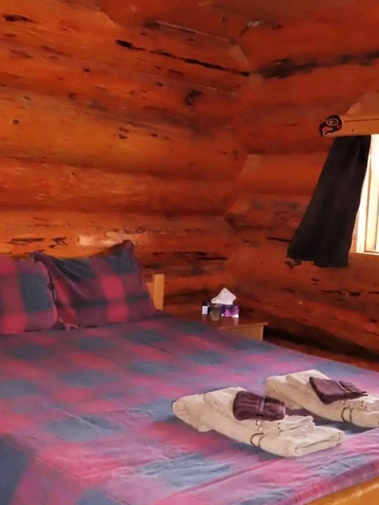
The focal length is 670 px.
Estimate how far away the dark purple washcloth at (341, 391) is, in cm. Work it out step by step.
Edge pixels: (309, 385), (367, 395)
True size ≈ 19.0 cm
Size in the image = √((367 - 309)² + (395 - 385)²) = 59 px
Distance = focal length · true size / size in the image = 670 · 19.0 / 59 = 215.8 cm
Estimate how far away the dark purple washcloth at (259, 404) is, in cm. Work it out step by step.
Edge pixels: (232, 405), (285, 407)
True size ≈ 15.2 cm
Size in the image = √((285 - 232)² + (407 - 405)²) = 53 px
Distance = focal length · true size / size in the image = 670 · 15.2 / 53 = 192.2 cm
